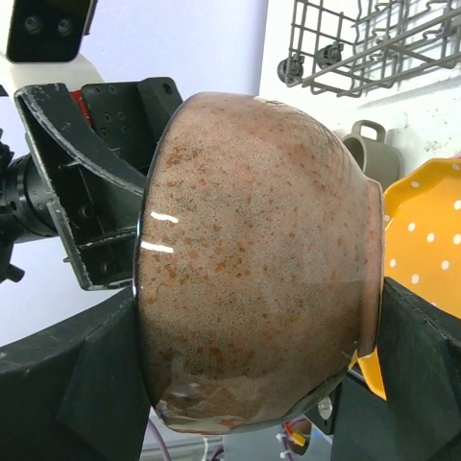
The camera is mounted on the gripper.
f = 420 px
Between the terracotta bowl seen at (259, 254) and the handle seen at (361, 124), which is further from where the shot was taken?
handle
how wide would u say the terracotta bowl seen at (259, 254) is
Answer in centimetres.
7.0
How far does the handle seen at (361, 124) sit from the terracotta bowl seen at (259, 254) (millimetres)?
362
